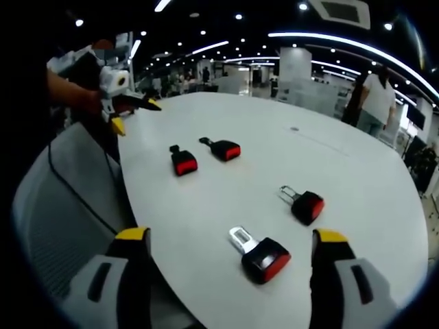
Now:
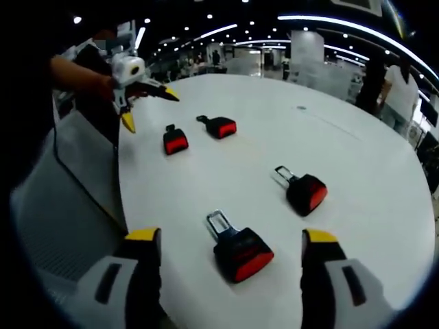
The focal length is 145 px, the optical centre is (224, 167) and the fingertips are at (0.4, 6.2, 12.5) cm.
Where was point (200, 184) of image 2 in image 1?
[215, 203]
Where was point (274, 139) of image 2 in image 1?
[273, 160]
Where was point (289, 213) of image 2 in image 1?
[294, 224]
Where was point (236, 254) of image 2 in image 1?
[260, 259]
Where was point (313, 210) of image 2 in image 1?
[314, 220]
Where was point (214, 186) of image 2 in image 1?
[228, 205]
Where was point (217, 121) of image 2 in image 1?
[221, 144]
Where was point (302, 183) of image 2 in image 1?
[304, 199]
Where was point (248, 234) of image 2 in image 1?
[269, 242]
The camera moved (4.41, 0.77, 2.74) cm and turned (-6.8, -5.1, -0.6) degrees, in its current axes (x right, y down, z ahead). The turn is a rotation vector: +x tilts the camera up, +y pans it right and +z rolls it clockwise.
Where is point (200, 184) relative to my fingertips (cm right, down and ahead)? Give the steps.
Match in image 1: (215, 203)
Lens distortion: small
With the camera's turn undone = (215, 203) rotated by (6.8, 5.1, 0.6) degrees = (228, 185)
Disparity in x = 228 − 200 = 28 px
Pixels from centre = 228 − 224 = 4 px
Depth = (focal length × move right − pixels from centre × move ahead) ÷ disparity = (145 × 4.41 − 4 × 2.74) ÷ 28 = (639.45 − 10.96) ÷ 28 = 628.49 ÷ 28 = 22.4 cm
Right of the camera = (x − centre x) × depth ÷ focal length = (200 − 224) × 22.4 ÷ 145 = -3.7 cm
Down from the camera = (y − centre y) × depth ÷ focal length = (184 − 167) × 22.4 ÷ 145 = 2.6 cm
Offset = (right, down, depth) − fingertips = (-3.7, 2.6, 22.4) − (0.4, 6.2, 12.5) = (-4.1, -3.6, 9.9) cm
Is that point where the fingertips would close? no
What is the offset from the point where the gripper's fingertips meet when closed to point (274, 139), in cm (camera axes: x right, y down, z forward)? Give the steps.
Match in image 1: (273, 160)
Lens distortion: small
With the camera's turn undone = (273, 160) rotated by (6.8, 5.1, 0.6) degrees = (289, 143)
Disparity in x = 289 − 274 = 15 px
Pixels from centre = 289 − 224 = 65 px
Depth = (focal length × move right − pixels from centre × move ahead) ÷ disparity = (145 × 4.41 − 65 × 2.74) ÷ 15 = (639.45 − 178.1) ÷ 15 = 461.35 ÷ 15 = 30.8 cm
Right of the camera ≈ 11.2 cm
Down from the camera ≈ -6.3 cm
Offset = (right, down, depth) − fingertips = (11.2, -6.3, 30.8) − (0.4, 6.2, 12.5) = (10.8, -12.5, 18.3) cm
Is that point where the fingertips would close? no
